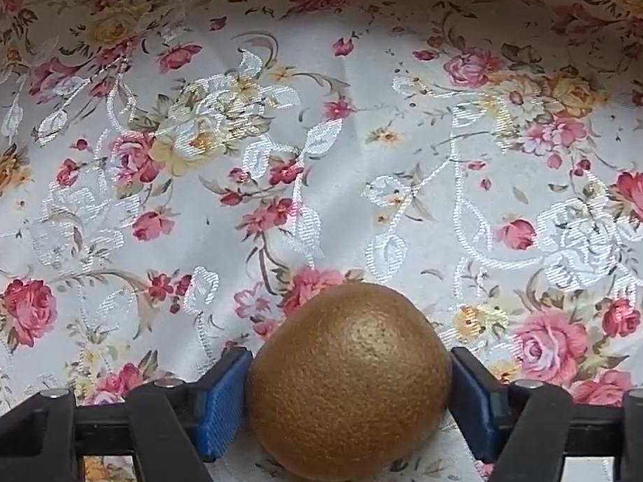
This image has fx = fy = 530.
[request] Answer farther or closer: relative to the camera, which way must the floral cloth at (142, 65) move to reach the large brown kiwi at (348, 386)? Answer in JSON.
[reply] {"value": "closer"}
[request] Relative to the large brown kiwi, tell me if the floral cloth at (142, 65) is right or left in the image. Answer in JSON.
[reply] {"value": "left"}
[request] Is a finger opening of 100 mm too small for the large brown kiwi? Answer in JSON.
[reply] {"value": false}
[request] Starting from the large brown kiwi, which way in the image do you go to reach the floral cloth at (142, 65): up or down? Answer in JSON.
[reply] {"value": "up"}
